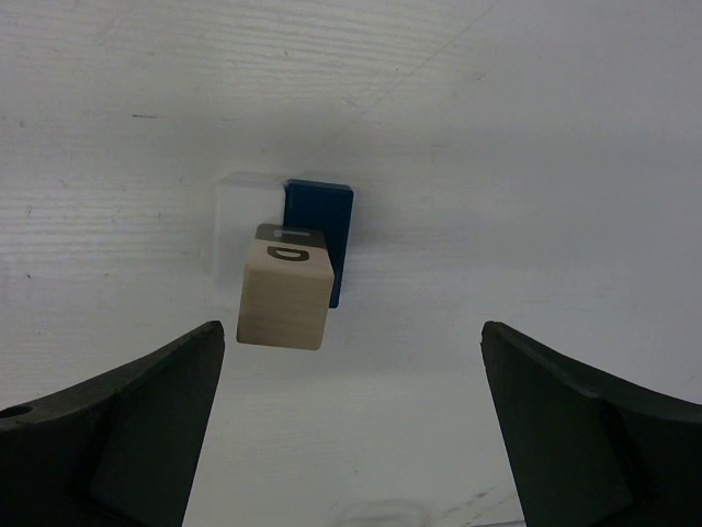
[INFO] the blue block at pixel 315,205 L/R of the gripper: Left
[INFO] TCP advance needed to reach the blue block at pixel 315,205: 0.062 metres
